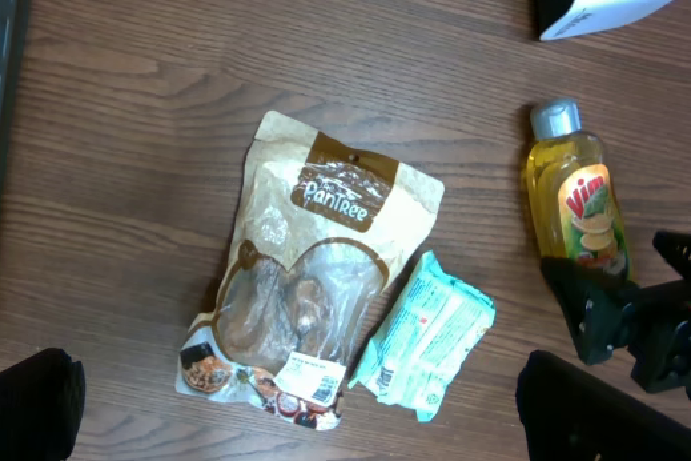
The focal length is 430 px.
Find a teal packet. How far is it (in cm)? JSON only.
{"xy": [436, 325], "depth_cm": 33.9}
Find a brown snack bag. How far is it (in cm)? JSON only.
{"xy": [338, 205], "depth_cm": 33.7}
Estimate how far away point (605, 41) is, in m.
0.357
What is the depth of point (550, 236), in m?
0.338
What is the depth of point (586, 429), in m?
0.073
